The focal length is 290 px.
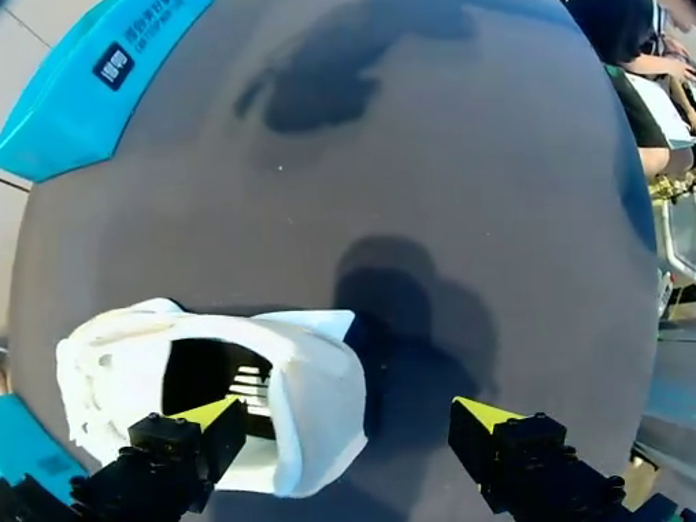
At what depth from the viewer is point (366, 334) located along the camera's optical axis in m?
0.192

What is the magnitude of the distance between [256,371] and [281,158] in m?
0.165

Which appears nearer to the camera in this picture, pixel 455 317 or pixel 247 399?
pixel 247 399

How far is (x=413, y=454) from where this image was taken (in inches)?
6.76

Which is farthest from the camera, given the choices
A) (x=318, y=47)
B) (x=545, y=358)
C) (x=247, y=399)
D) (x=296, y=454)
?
(x=318, y=47)

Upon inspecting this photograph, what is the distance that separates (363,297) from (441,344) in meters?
0.063

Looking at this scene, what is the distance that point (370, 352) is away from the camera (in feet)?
0.621

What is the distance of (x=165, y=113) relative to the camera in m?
0.255

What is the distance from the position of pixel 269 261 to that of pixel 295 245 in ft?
0.073

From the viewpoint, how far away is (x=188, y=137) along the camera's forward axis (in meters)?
0.241

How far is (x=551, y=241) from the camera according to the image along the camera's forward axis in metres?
0.193

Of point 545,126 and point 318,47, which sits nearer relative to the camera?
point 545,126

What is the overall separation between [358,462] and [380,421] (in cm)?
3.8

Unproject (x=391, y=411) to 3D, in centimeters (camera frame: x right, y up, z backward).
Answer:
(3.0, -10.4, -18.0)

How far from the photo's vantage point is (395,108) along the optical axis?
226 mm

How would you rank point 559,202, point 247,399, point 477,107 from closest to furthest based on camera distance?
point 247,399 < point 559,202 < point 477,107

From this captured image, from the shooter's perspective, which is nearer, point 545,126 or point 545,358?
point 545,358

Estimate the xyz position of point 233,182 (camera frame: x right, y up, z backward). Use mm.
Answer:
(-95, 67, -223)

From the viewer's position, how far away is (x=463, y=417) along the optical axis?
0.086 m

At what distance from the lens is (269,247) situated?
209mm

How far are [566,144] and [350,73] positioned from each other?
0.221 metres

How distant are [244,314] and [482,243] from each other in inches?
7.21

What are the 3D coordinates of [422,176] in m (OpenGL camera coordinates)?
(0.057, 0.066, -0.211)
